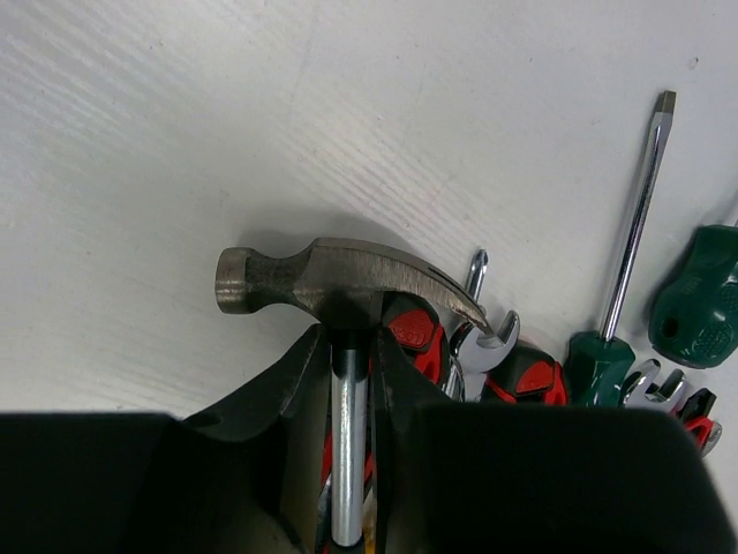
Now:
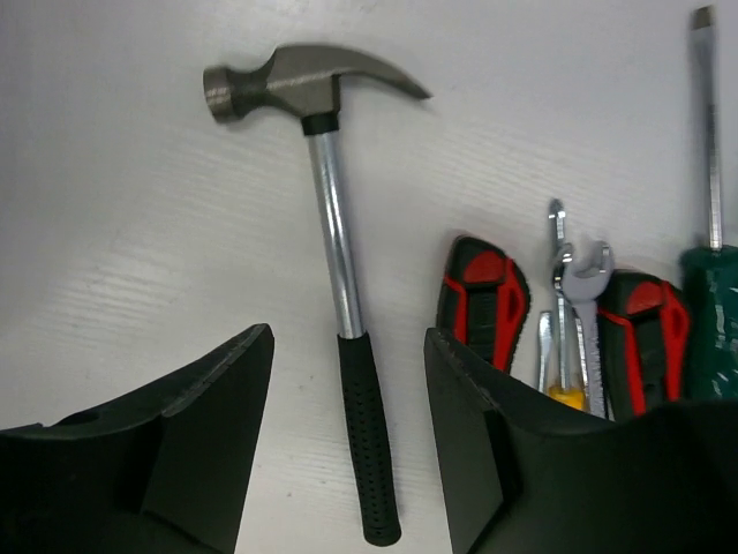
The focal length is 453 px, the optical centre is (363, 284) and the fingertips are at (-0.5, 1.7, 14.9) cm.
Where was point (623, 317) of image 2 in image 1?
[510, 395]
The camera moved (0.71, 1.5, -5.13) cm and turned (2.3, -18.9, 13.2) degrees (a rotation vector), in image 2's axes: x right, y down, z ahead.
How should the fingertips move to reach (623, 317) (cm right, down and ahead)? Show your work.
In image 1: (510, 395)
Lens distortion: small
Without the rotation = (510, 395) rotated by (-2.3, 18.9, -13.2) degrees = (735, 375)
Shift in x = 735 − 623 = 112 px
Pixels from centre = 735 − 363 = 372 px
Depth = (focal length × move right − pixels from centre × move ahead) / shift = (453 × 0.71 − 372 × (-5.13)) / 112 = (321.63 − (-1908.36)) / 112 = 2229.99 / 112 = 19.9 cm
Right of the camera = (x − centre x) × depth / focal length = (623 − 363) × 19.9 / 453 = 11.4 cm
Down from the camera = (y − centre y) × depth / focal length = (317 − 284) × 19.9 / 453 = 1.4 cm
From the fingertips = (right, down, depth) − fingertips = (11.4, 1.4, 19.9) − (-0.5, 1.7, 14.9) = (11.9, -0.3, 5.0) cm
Would the fingertips close on that exact spot? no
